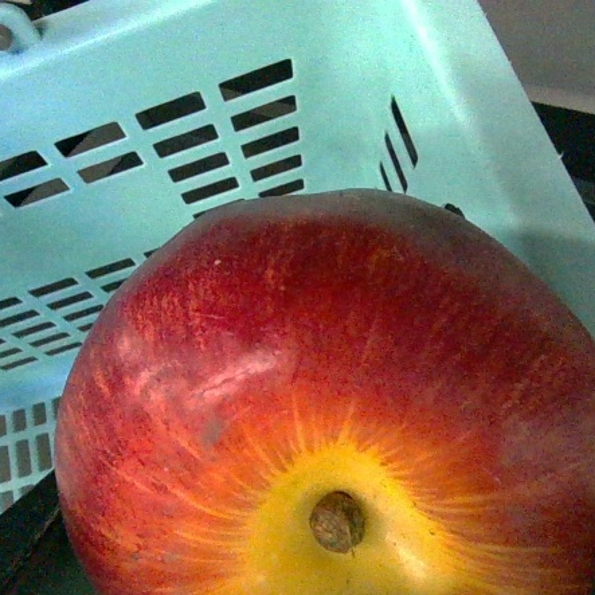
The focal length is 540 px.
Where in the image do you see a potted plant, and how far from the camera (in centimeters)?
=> I can't spot any potted plant.
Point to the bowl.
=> I can't see the bowl here.
